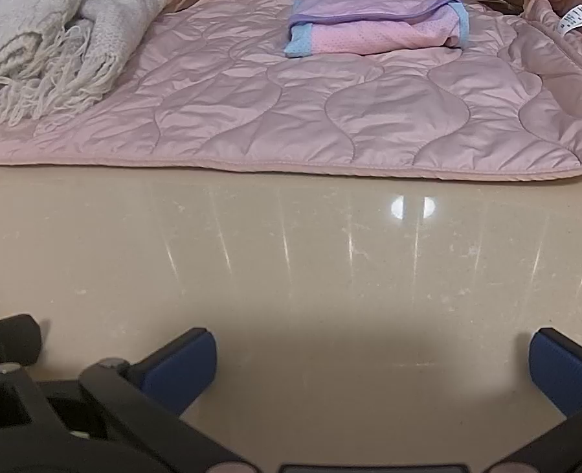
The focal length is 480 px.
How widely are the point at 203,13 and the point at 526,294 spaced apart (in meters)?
0.528

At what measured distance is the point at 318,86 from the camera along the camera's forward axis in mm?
323

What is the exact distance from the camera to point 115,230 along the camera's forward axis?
0.232 meters

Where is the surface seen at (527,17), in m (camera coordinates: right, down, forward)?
(0.253, -0.245, 0.448)

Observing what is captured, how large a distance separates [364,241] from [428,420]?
89 millimetres

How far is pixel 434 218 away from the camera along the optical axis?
21.3 cm

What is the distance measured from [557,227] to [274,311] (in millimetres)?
133

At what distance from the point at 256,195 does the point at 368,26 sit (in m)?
0.216

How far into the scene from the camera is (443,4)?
0.363 meters

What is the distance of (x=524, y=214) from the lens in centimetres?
20.7

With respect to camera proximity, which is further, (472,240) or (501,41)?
(501,41)

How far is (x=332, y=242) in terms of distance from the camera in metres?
0.208

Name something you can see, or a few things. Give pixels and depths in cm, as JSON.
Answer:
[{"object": "pink quilted jacket", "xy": [311, 102], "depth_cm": 30.5}]

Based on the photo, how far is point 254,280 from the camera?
0.195 meters

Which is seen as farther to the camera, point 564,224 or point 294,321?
point 564,224

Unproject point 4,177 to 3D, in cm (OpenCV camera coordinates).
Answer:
(-20.4, -3.9, 29.6)

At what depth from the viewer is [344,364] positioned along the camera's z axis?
158 millimetres
